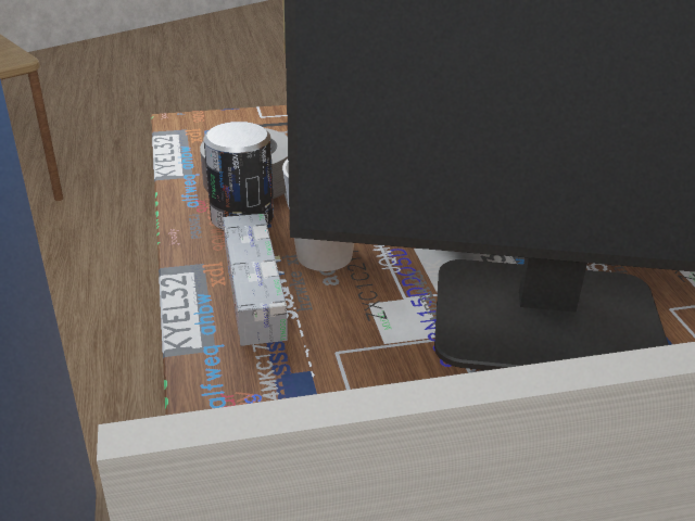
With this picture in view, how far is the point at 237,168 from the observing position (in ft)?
2.843

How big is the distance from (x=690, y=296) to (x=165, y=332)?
0.538m

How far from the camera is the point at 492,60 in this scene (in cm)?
65.2

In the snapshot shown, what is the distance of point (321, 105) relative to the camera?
0.693 meters

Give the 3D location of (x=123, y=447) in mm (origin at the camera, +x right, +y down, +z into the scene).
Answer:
(-91, 76, 323)

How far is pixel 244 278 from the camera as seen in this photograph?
30.39 inches

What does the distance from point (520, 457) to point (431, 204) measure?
0.387 metres

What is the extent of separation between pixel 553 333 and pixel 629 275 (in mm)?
144

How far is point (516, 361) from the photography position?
72.9 centimetres

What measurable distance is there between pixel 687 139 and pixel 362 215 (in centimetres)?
28.9

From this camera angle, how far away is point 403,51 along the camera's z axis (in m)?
0.658

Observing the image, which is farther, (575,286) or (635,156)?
(575,286)

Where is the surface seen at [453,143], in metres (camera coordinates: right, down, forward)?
(0.092, -0.102, 0.698)

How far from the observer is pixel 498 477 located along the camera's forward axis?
38.0 cm

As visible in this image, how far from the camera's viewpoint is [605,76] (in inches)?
25.52

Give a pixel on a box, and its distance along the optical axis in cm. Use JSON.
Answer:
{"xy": [254, 280], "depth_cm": 76.9}

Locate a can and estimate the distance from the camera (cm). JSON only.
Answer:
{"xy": [239, 172], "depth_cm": 86.9}

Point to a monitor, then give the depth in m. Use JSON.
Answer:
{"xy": [503, 159], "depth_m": 0.700}

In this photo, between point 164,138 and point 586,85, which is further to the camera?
point 164,138
